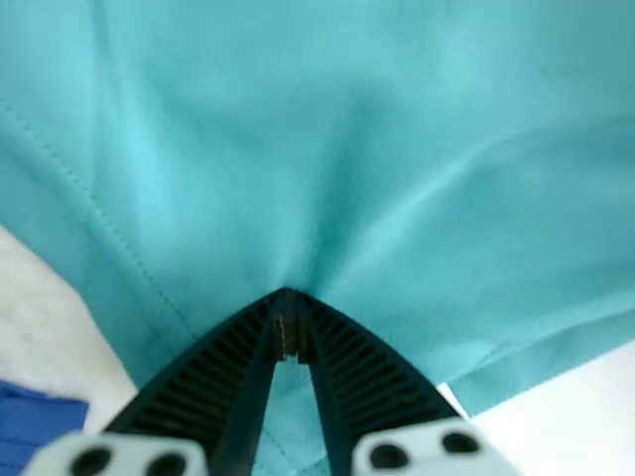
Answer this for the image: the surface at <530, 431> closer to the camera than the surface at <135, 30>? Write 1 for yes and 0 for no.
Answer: 0
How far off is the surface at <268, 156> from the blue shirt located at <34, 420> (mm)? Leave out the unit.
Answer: 98
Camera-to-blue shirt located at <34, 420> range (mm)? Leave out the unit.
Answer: 124
